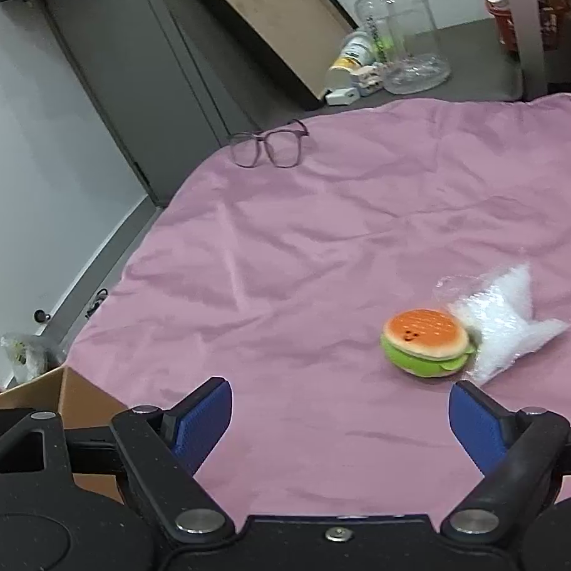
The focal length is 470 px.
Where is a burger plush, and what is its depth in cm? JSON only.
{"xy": [424, 342], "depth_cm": 29.8}
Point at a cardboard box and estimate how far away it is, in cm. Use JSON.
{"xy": [62, 390], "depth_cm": 30.1}
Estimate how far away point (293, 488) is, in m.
0.292
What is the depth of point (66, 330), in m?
1.348
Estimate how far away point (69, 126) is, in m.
1.370
